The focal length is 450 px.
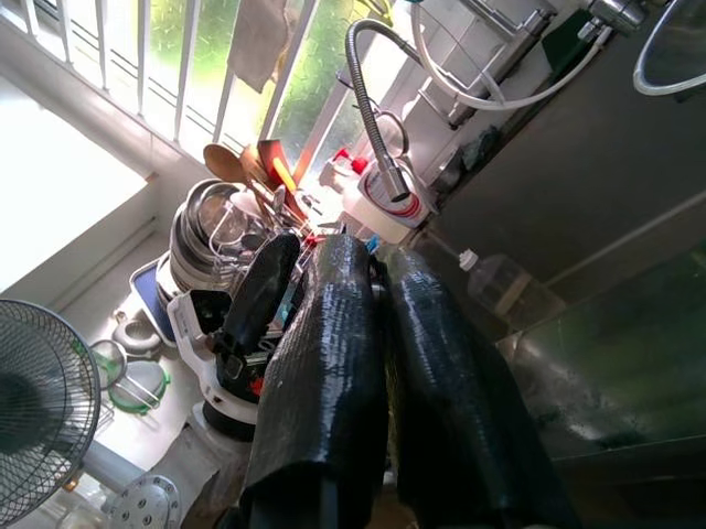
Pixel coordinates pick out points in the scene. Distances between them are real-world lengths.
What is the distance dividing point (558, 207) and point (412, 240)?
0.238m

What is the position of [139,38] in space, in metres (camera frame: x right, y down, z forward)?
(-0.449, -0.474, 0.918)

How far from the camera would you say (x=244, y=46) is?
78.8 centimetres

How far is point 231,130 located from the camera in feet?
3.335

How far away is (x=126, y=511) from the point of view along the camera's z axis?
286 millimetres

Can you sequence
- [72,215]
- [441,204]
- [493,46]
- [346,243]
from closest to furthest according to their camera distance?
[346,243]
[493,46]
[441,204]
[72,215]

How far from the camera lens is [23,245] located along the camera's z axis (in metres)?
1.043

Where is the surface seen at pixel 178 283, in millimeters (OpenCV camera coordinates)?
(-425, 57, 1071)

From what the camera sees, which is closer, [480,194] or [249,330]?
[249,330]

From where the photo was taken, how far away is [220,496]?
0.291 metres

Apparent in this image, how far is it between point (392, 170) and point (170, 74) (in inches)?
30.43

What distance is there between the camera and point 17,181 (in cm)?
108.2

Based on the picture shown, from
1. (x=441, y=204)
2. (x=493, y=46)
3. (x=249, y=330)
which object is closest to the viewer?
(x=249, y=330)

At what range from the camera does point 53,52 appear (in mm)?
1039

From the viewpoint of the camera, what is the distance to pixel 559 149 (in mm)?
567

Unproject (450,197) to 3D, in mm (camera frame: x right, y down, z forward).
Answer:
(159, -101, 699)

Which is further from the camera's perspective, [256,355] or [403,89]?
[403,89]

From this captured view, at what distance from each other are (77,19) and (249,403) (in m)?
1.127

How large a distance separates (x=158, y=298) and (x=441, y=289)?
4.080 feet

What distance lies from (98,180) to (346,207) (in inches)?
27.72

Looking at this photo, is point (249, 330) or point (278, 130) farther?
point (278, 130)

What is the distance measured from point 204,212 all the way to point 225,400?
0.719 meters

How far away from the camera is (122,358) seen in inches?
46.54
